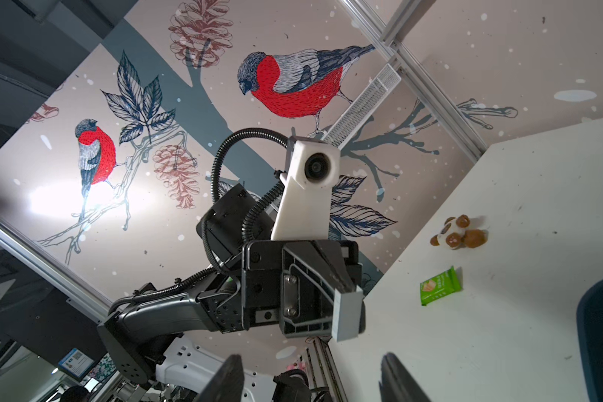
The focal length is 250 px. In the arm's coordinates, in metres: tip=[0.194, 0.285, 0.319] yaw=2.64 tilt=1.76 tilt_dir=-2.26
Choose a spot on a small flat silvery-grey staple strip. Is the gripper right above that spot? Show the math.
Small flat silvery-grey staple strip: at (348, 313)
Going straight down, the gripper lands: below the picture
Offset right in the picture: about 0.014 m
Offset up in the picture: about 0.032 m
Picture right, in the arm's axes = (cos(yaw), sin(yaw)) = (cos(2.64), sin(2.64)) = (-0.877, 0.481)
Picture up, in the arm's axes = (-sin(yaw), cos(yaw)) = (-0.481, -0.877)
Move = offset right * picture right + offset up * picture up = 0.014 * (-0.877, 0.481) + 0.032 * (-0.481, -0.877) = (-0.028, -0.021) m
Target = tip + move = (0.194, 0.285) + (-0.028, -0.021) = (0.166, 0.264) m
Distance to move = sqrt((-0.028)^2 + (-0.021)^2) = 0.035 m
Lined up (within 0.02 m)? 0.035 >= 0.02, so no
